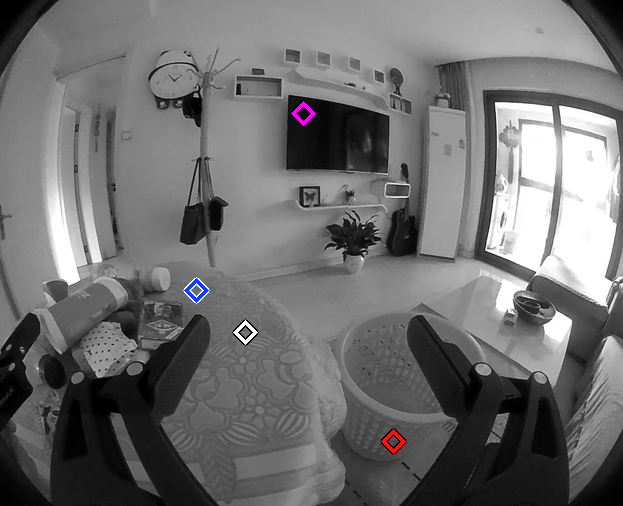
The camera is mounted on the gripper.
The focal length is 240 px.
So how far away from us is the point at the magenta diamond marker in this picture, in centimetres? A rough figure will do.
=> 168
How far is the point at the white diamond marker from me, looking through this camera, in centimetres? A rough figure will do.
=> 27
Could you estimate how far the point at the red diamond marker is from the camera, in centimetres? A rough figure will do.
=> 27
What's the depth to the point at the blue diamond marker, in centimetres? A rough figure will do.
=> 35
